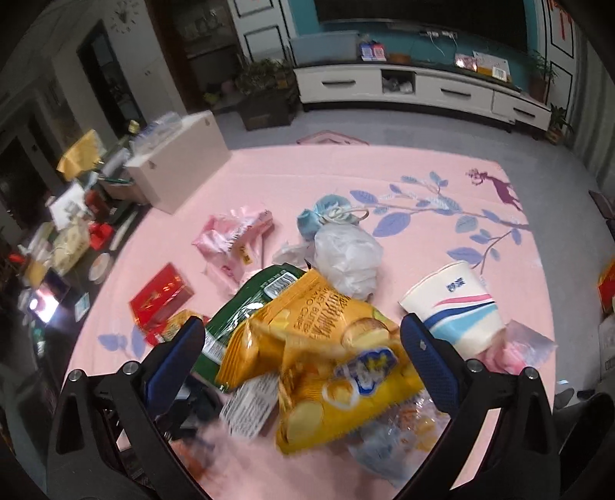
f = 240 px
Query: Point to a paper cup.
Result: (457, 312)
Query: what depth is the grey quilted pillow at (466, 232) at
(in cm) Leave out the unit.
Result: no grey quilted pillow in view
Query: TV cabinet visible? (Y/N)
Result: Y
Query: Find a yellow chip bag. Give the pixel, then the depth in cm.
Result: (327, 365), 13.0cm
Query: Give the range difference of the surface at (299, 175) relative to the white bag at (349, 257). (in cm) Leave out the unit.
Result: 18.4
